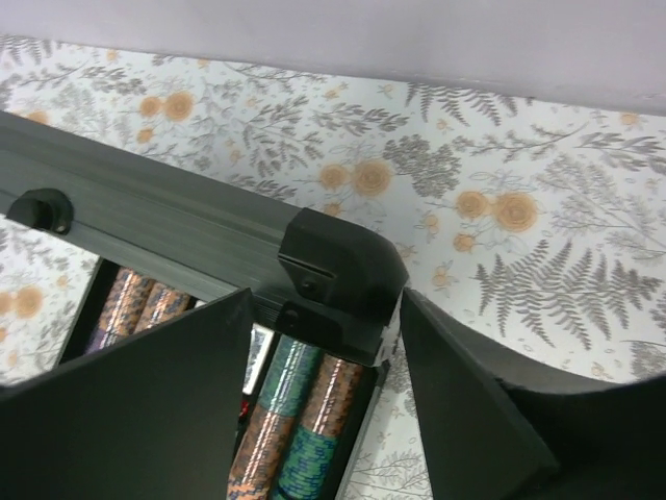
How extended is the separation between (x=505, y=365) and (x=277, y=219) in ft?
0.348

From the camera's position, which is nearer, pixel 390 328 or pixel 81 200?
pixel 390 328

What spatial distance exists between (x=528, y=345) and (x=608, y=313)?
0.249 feet

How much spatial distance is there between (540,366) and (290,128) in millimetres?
423

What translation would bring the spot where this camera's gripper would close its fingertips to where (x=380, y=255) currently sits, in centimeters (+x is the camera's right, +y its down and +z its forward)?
(2.1, -1.6, 0.5)

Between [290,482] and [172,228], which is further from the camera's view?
[290,482]

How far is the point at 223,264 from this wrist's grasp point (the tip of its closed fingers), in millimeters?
44

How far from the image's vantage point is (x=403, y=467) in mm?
379

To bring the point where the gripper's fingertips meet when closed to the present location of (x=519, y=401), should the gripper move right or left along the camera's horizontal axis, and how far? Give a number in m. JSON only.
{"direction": "right", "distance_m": 0.029}

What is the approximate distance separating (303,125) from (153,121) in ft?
0.643

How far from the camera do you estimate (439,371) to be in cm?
9.6

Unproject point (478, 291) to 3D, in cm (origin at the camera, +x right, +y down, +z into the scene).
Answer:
(14.1, 3.8, 39.2)

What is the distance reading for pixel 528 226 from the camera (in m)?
0.392

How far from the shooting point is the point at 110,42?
1.736 ft

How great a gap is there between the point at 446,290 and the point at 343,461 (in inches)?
7.18

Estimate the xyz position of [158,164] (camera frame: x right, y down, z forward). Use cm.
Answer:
(-8.0, -4.0, 18.8)

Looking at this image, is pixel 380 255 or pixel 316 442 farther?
pixel 316 442

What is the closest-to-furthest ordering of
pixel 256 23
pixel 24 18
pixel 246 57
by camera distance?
pixel 256 23
pixel 246 57
pixel 24 18

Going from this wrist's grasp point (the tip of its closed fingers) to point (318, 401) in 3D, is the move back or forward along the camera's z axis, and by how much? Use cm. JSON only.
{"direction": "forward", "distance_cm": 21.2}

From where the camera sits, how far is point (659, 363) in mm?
350

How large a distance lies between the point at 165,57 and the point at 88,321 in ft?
1.106

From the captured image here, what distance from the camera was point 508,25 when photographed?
33.7 cm

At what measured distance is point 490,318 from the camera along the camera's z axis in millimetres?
385

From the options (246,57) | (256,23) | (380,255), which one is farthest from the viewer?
(246,57)

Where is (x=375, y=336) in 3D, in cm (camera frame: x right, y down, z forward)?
(1.6, 3.1, 14.7)

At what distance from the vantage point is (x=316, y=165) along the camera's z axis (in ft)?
1.471

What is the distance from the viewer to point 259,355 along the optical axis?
397mm
